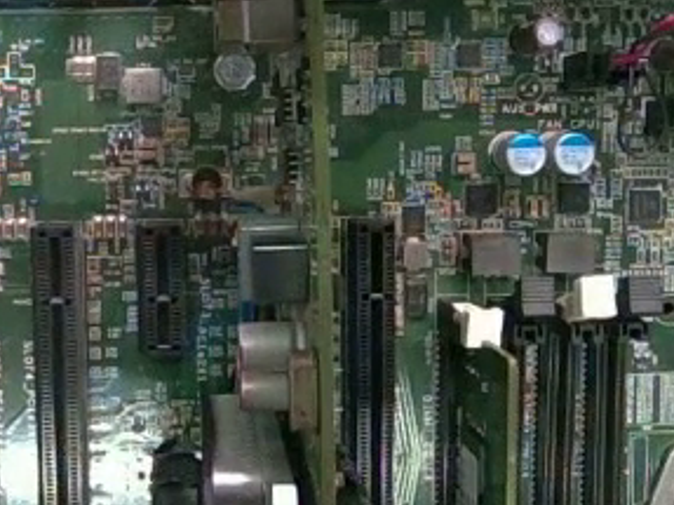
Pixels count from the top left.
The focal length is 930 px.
For this image, determine the depth of the motherboard @ (83, 123). Give it in inches.
7.0
Estimate how far from the lens the surface at (557, 348) is. Give it in inches.
7.6
Distance of the surface at (560, 212) from the lens (inches)?
7.7
Tell me the distance from the viewpoint to the surface at (139, 243). Give it in inches.
7.0
Please report the distance between the lens and the surface at (445, 308). Give it in inches.
7.6
Where along the depth axis is the surface at (409, 332), counting from the camera (inches)?
7.6
Range to the surface at (106, 341) (inches)?
7.2
camera to the surface at (186, 433) distance pls
Give it in inches.
7.5
